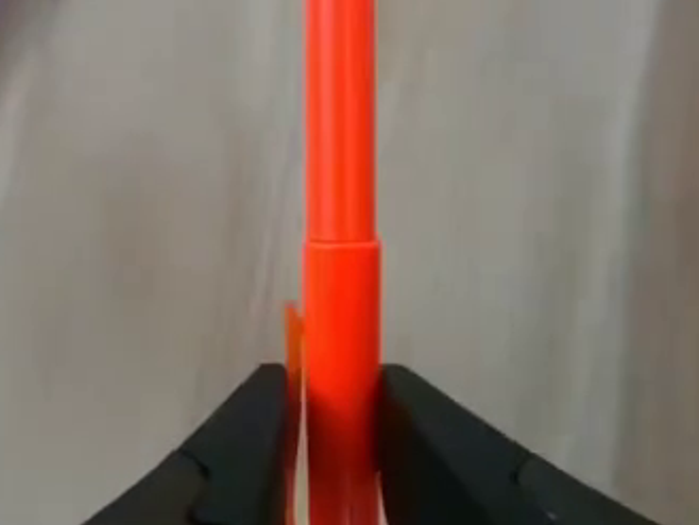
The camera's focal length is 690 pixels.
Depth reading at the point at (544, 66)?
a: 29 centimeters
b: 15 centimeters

b

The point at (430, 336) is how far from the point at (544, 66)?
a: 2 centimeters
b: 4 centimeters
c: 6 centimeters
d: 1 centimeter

c

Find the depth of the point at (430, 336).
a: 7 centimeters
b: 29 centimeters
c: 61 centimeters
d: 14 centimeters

d

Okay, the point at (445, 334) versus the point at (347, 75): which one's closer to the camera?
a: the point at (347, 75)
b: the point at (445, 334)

a

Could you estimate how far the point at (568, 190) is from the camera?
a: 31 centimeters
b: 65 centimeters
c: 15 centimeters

c

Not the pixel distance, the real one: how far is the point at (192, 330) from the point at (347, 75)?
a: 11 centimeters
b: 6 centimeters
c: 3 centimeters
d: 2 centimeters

b

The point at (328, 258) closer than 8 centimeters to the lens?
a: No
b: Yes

a

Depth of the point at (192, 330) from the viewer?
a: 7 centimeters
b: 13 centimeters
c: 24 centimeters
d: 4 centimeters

b

